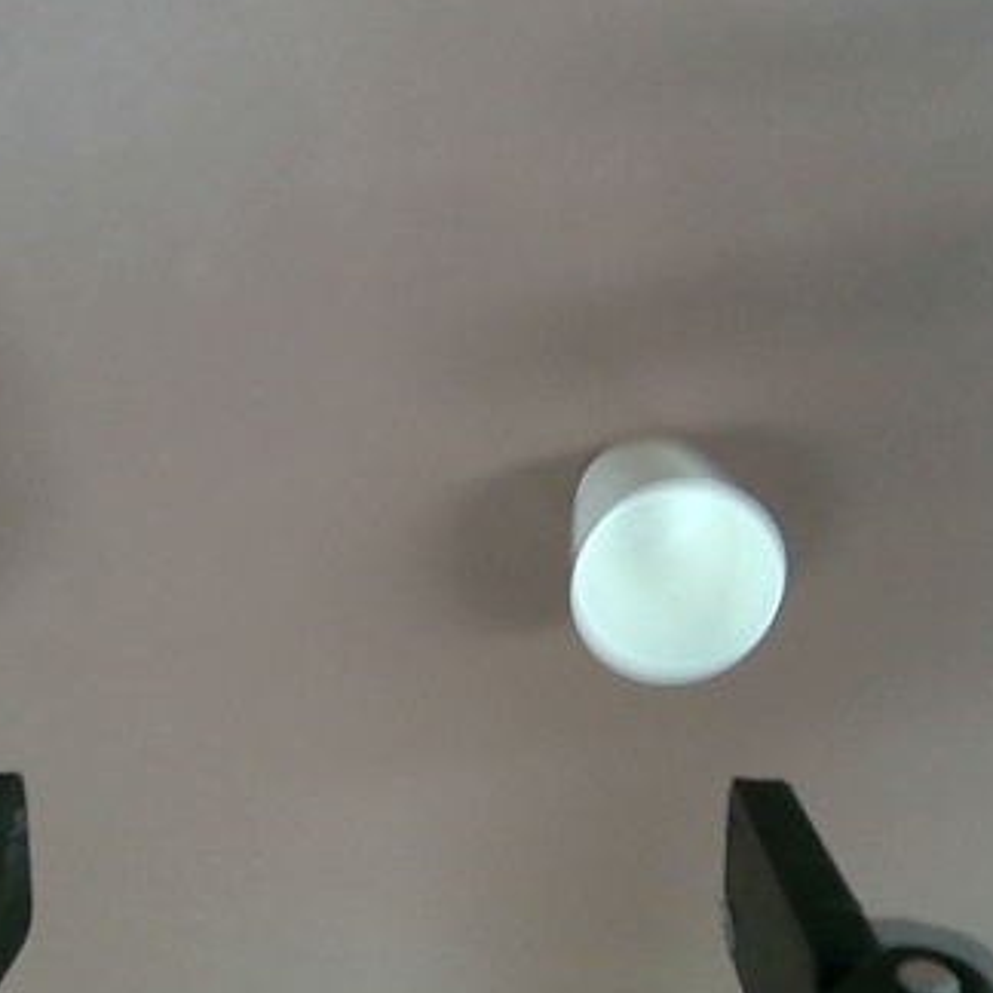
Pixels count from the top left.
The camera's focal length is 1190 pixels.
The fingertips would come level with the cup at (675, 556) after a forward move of 26.7 cm.
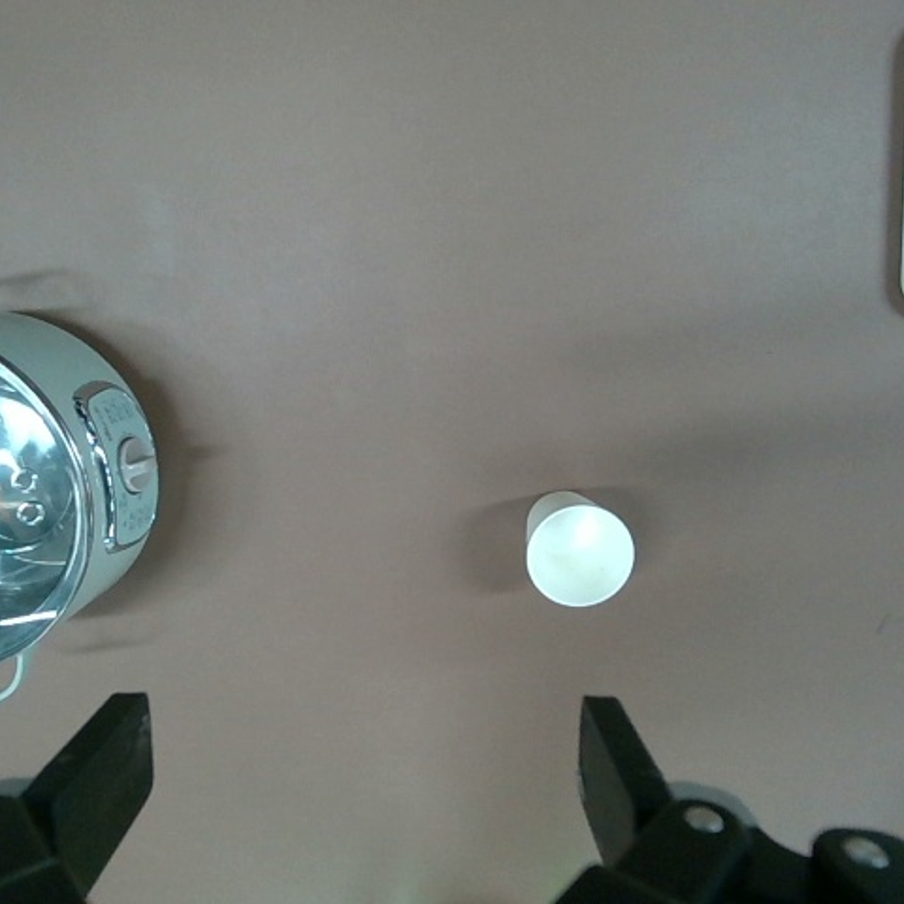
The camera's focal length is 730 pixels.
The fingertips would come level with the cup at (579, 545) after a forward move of 36.1 cm.
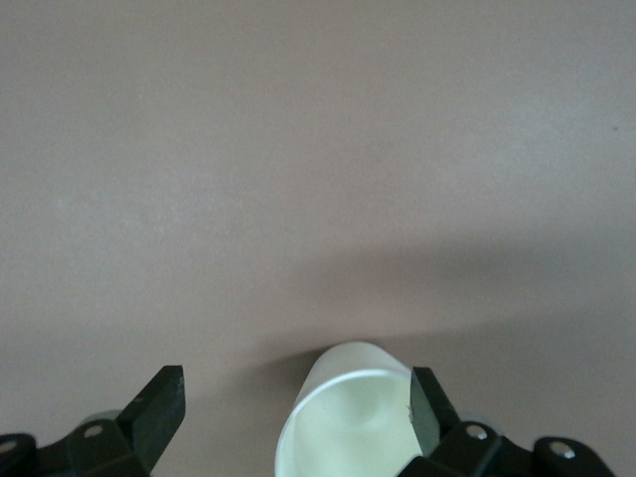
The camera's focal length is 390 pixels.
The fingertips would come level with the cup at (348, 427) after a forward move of 6.0 cm.
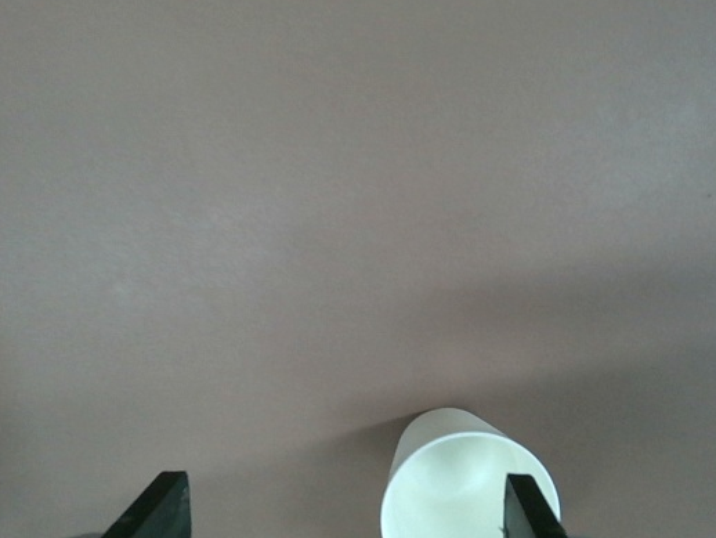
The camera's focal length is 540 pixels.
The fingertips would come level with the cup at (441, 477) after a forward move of 14.2 cm.
